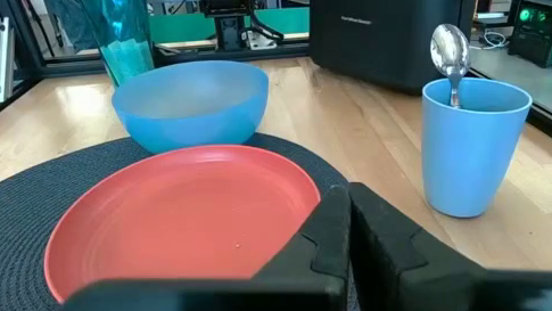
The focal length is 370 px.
Prompt: Depth of the spoon located at <450, 55> from the viewer?
Response: Depth: 307 millimetres.

Prompt: How far does point <64, 117> lie from the point of view of this shot?
Response: 546 millimetres or so.

Prompt: Which one's nearer, point <438, 199> or point <42, 11>?
Response: Point <438, 199> is the nearer one.

Prompt: Depth reading at point <74, 183>?
Response: Looks like 392 millimetres.

Prompt: Which is farther away in this picture, point <280, 271> or point <538, 201>?
Response: point <538, 201>

Prompt: how far between the spoon located at <450, 55> and point <438, 199>
Response: About 126 millimetres apart.

Prompt: is point <130, 33> further away than 300 millimetres from cam
Yes or no?
Response: Yes.

